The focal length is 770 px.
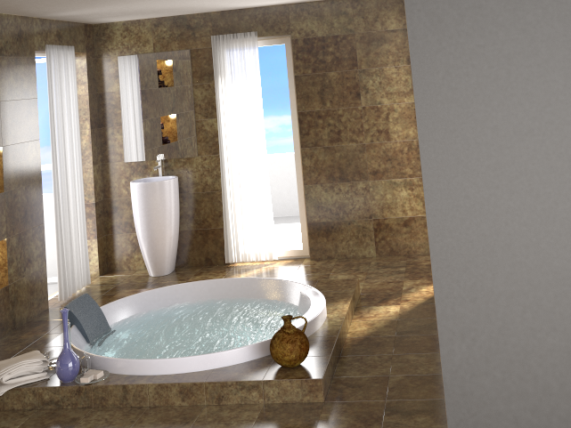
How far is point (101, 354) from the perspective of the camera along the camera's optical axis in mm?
5504

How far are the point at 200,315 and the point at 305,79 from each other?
8.40 ft

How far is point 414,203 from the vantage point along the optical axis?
7.53 m

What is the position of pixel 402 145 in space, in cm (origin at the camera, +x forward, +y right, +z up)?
(745, 112, 64)

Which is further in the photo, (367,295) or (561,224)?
(367,295)

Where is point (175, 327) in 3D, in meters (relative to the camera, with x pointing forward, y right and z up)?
(5.90, -0.78, -0.77)

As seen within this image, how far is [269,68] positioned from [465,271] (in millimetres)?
19708

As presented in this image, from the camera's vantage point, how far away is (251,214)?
307 inches

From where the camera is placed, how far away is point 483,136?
3580 millimetres

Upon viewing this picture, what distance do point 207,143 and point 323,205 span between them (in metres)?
1.31

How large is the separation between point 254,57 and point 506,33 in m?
4.33

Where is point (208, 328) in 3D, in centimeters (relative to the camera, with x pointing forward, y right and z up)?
(580, -53, -76)

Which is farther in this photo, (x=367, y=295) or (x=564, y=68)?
(x=367, y=295)

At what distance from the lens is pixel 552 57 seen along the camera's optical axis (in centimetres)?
345

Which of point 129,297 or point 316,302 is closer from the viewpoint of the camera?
point 316,302

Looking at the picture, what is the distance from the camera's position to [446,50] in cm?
354

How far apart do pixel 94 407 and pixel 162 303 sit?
162 centimetres

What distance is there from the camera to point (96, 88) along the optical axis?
312 inches

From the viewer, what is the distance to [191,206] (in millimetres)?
7968

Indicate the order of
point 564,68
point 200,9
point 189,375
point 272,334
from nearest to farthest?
point 564,68, point 189,375, point 272,334, point 200,9

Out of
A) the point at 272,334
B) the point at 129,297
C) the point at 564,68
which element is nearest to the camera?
the point at 564,68

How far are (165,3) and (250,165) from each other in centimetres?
198

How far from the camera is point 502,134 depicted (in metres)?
3.56
